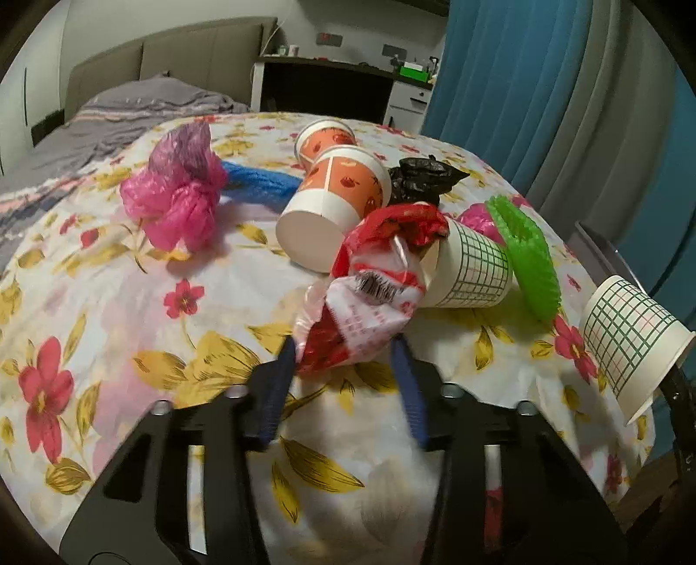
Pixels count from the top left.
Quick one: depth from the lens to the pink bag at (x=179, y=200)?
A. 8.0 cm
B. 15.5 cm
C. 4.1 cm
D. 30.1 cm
B
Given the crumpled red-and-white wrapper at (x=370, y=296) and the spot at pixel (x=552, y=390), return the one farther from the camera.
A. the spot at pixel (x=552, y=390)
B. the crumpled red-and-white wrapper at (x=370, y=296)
A
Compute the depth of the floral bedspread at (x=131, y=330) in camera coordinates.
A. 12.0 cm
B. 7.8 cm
A
